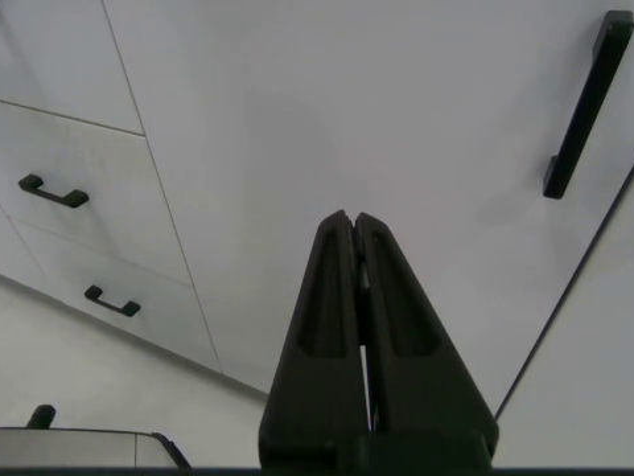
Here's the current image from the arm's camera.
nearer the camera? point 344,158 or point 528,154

point 528,154

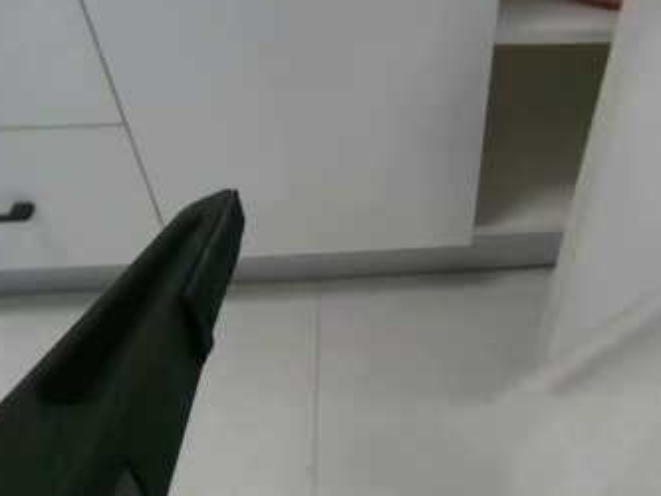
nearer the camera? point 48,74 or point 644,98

point 644,98

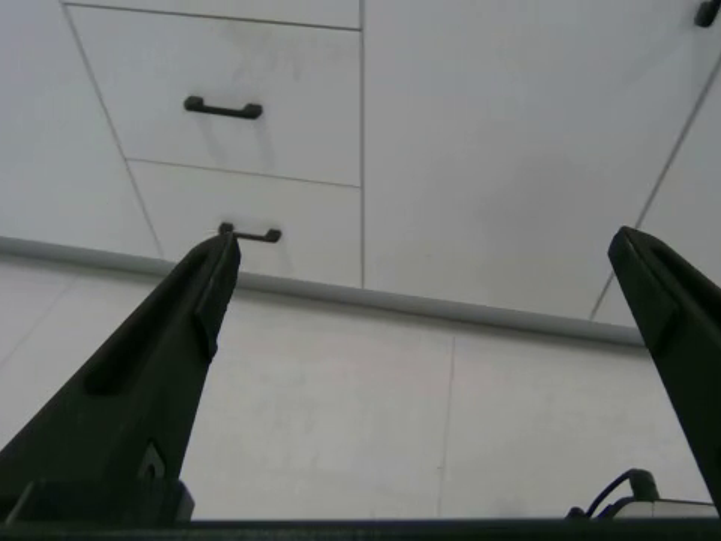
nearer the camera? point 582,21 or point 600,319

point 582,21

